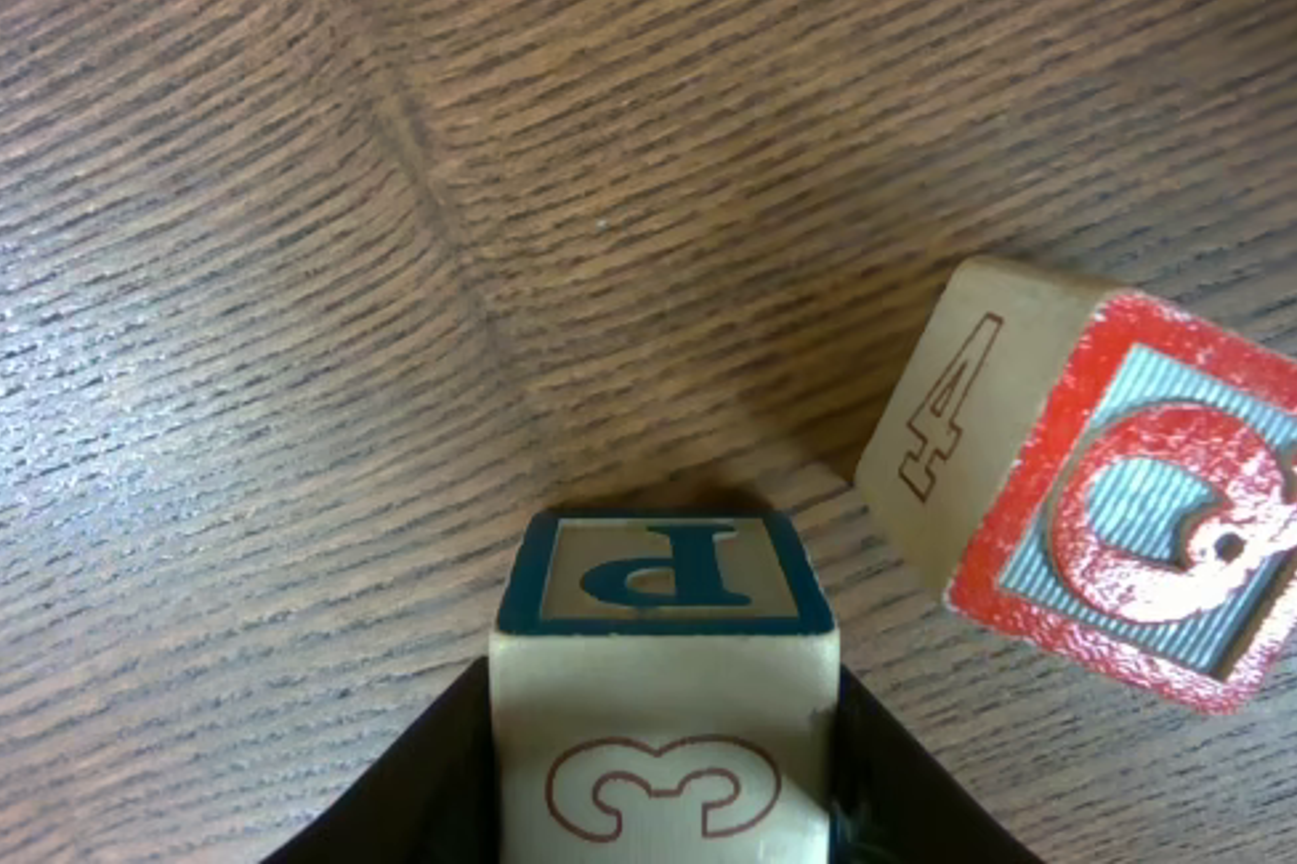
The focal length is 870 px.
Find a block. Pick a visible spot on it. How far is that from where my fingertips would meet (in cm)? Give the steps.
Where the fingertips would meet: pixel (659, 700), depth ≈ 9.5 cm
Block: pixel (1122, 479), depth ≈ 6.9 cm
Forward = object depth − fingertip depth = 6.9 − 9.5 = -2.6 cm
Right of the fingertips ≈ 3.7 cm
Down from the fingertips ≈ -2.7 cm
Straight-line distance = √(forward² + right² + down²) = √((-2.6)² + 3.7² + (-2.7)²) = 5.3 cm
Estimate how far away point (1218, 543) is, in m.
0.070
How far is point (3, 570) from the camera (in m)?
0.100
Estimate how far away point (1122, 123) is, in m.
0.091
